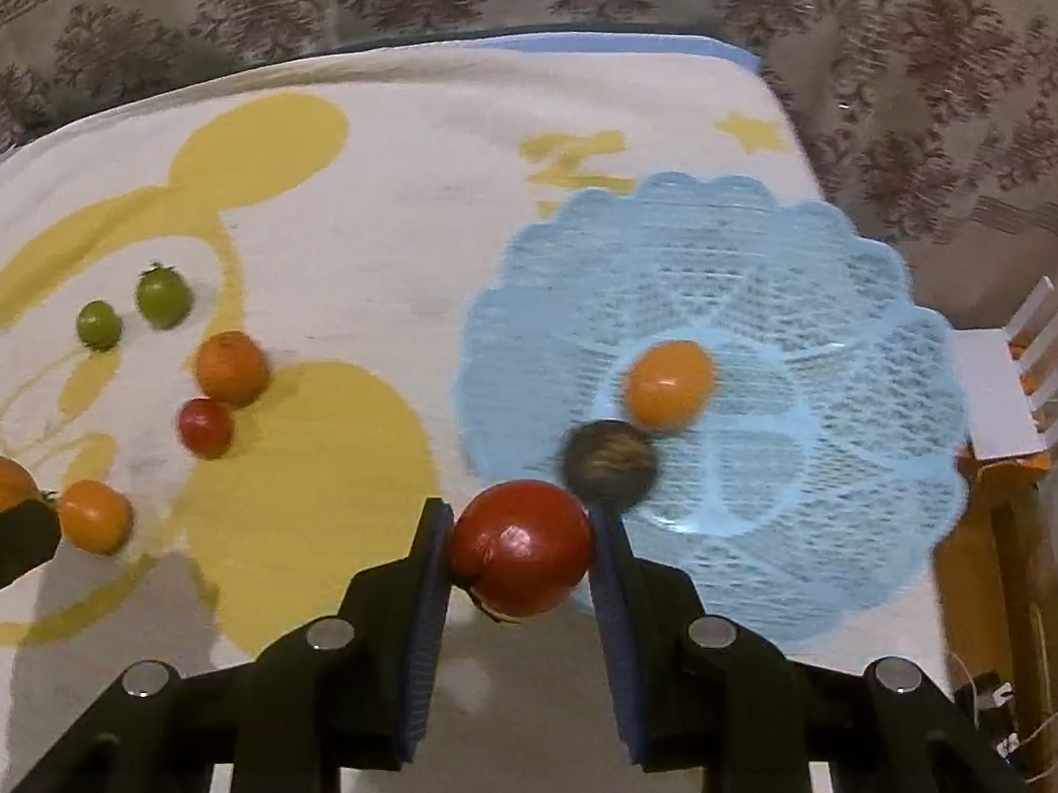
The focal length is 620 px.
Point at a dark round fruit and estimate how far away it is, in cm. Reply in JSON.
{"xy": [608, 455], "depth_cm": 24.0}
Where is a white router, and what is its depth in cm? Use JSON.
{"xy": [1013, 399], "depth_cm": 71.7}
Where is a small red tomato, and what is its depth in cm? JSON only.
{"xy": [204, 425], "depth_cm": 27.8}
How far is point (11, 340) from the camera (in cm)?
33.8
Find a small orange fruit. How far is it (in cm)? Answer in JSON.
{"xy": [670, 383], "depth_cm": 25.0}
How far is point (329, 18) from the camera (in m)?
0.486
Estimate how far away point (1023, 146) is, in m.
0.547
